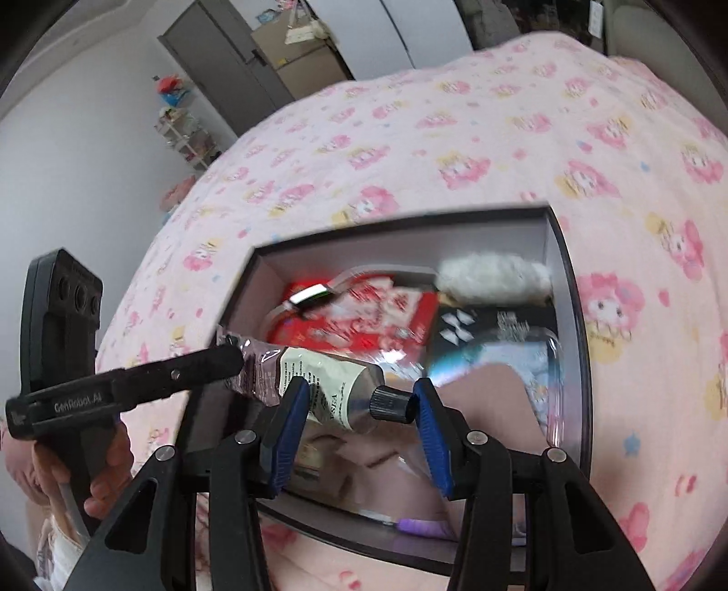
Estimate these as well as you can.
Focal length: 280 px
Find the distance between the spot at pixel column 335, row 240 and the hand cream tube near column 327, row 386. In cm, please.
Estimated: 16.9 centimetres.
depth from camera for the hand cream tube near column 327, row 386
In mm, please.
It's 115 millimetres away.
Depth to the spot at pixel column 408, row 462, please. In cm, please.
Estimated at 16.1 centimetres.
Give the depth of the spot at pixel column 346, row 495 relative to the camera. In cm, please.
16.7 centimetres, roughly.
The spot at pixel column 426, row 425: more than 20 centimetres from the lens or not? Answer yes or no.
no
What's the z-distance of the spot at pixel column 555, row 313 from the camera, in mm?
Depth: 182 millimetres.
